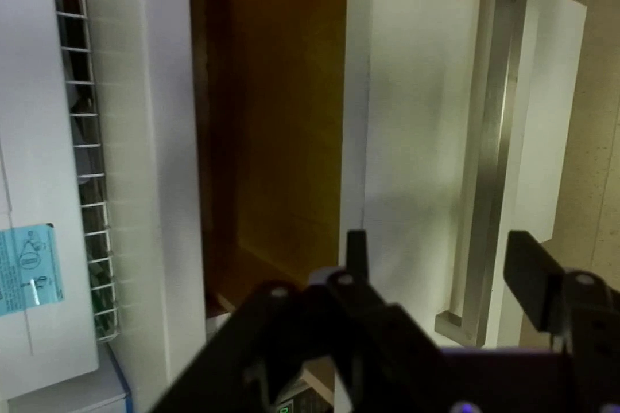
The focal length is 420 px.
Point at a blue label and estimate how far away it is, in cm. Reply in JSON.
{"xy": [24, 273], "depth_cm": 46.1}
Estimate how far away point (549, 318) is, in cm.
13.2
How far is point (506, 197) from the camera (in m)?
0.251
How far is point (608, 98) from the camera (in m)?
0.916
